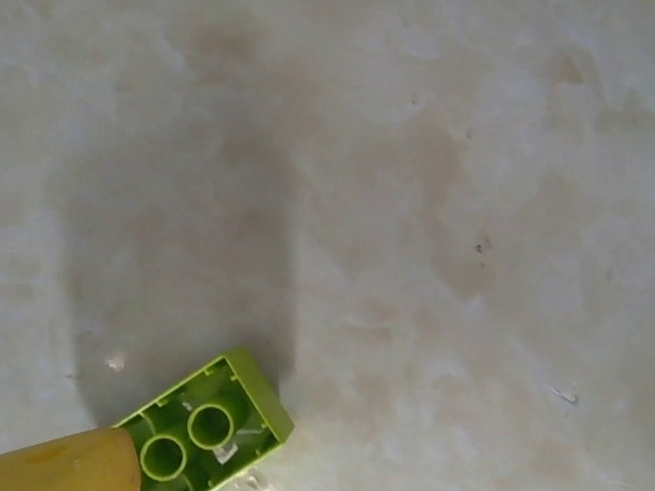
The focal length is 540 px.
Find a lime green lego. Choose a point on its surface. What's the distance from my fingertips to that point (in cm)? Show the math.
Where the fingertips would meet: at (404, 456), depth ≈ 9.3 cm
Lime green lego: at (222, 418), depth ≈ 16.3 cm
Forward = object depth − fingertip depth = 16.3 − 9.3 = 7.0 cm
Right of the fingertips ≈ -5.5 cm
Down from the fingertips ≈ 1.5 cm
Straight-line distance = √(forward² + right² + down²) = √(7.0² + (-5.5)² + 1.5²) = 9.0 cm
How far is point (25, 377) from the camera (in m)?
0.175
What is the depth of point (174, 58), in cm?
18.1
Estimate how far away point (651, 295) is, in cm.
18.0
